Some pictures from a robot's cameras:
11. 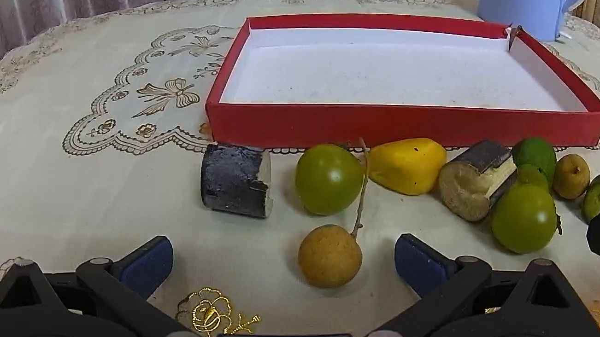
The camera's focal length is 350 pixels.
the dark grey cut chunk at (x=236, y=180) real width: 1.4 inches
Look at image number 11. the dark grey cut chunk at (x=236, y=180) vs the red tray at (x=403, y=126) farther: the red tray
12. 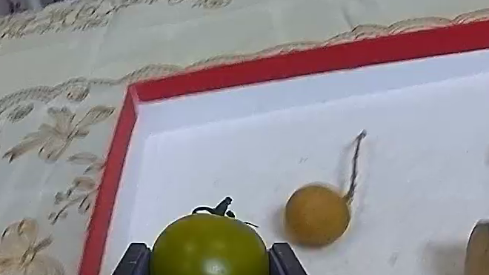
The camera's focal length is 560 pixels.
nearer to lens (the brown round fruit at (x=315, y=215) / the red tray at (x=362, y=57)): the brown round fruit
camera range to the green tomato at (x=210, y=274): 5.1 inches
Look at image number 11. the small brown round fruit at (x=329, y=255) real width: 1.0 inches
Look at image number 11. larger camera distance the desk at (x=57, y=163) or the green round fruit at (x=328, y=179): the desk
